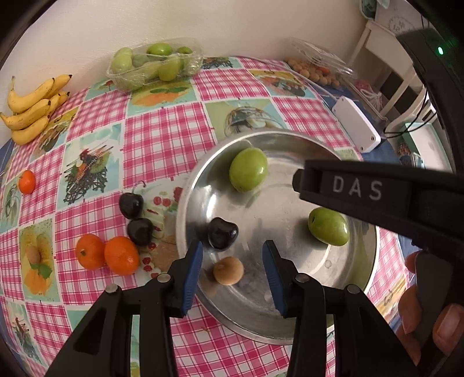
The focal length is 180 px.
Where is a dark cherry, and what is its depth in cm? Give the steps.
Location: (223, 232)
Opposite edges: (207, 229), (235, 240)
Span in the image = √((235 − 207)² + (240 − 229)²) = 30 px
Physical span ≈ 2.7 cm
Distance from the camera = focal length × physical span / span in the image = 180 × 2.7 / 30 = 16.2 cm
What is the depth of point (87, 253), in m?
0.12
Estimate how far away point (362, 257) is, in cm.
16.6
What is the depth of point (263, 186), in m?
0.20
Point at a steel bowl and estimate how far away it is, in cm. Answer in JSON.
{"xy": [269, 212], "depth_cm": 19.3}
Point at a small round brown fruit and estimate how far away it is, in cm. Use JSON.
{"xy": [228, 271], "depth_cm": 14.4}
